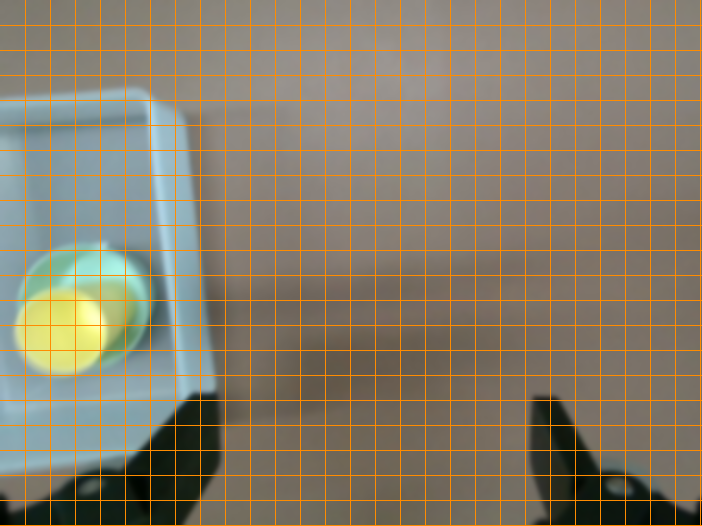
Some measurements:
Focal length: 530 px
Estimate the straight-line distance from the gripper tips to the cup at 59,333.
39.4 cm.
